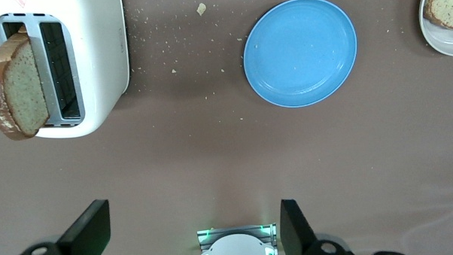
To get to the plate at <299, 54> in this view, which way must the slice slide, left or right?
right
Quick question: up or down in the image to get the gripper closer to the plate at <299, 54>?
up
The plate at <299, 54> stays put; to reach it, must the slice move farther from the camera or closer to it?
farther
